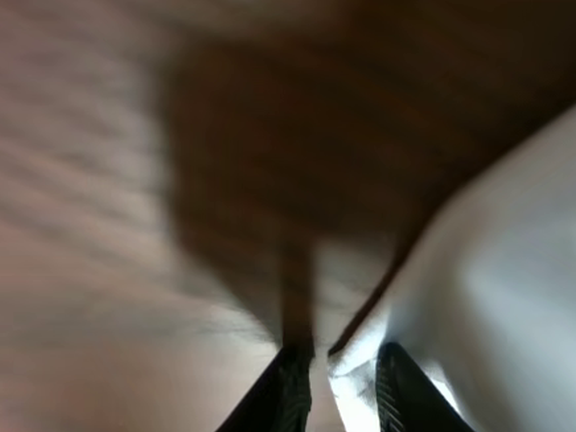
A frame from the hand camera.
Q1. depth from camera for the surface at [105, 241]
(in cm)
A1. Around 8.4 cm

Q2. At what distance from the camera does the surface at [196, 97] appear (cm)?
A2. Around 7.0 cm

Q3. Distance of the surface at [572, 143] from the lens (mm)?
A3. Around 74 mm

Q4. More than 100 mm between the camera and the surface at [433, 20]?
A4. No

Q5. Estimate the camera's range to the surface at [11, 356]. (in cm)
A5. Around 10.0 cm

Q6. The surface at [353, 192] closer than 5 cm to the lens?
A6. No

